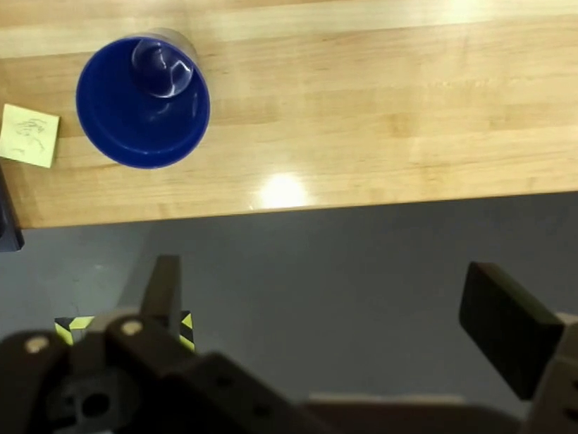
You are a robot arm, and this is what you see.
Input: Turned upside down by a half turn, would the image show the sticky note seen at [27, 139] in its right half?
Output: Yes
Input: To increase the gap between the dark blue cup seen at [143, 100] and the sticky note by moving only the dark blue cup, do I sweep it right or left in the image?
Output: Right
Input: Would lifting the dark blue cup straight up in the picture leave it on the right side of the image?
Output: No
